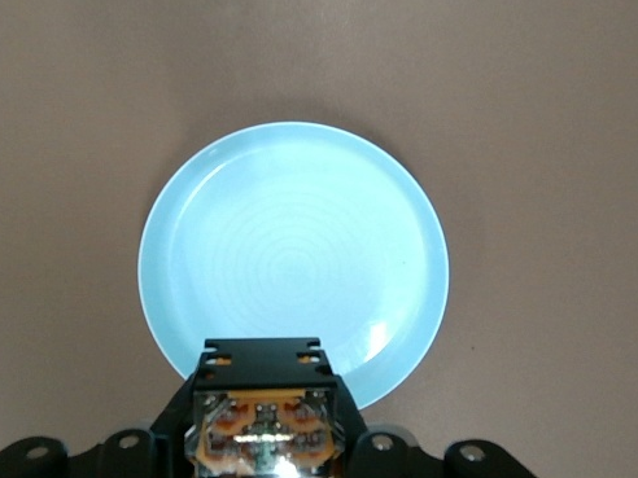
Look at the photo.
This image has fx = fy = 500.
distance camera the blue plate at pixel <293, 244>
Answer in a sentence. The blue plate at pixel <293, 244> appears at a camera distance of 12.4 inches.
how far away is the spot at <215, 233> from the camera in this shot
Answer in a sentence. The spot at <215, 233> is at a depth of 12.3 inches.
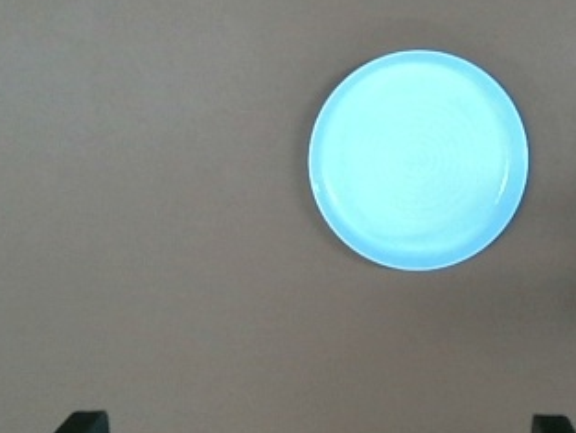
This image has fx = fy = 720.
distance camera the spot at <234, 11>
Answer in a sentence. The spot at <234, 11> appears at a camera distance of 23.9 inches.
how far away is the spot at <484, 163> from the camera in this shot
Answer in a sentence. The spot at <484, 163> is at a depth of 23.7 inches.
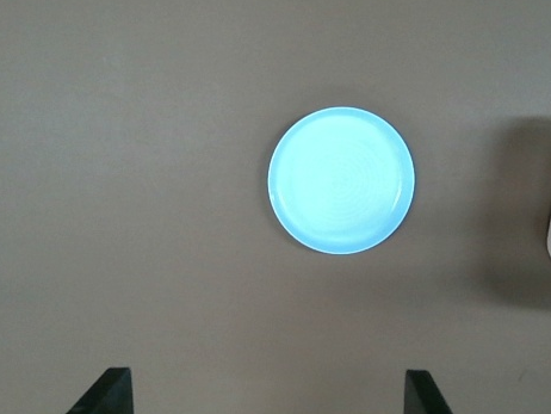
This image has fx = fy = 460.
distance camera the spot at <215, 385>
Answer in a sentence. The spot at <215, 385> appears at a camera distance of 24.8 inches.
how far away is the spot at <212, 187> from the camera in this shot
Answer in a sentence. The spot at <212, 187> is at a depth of 23.8 inches.
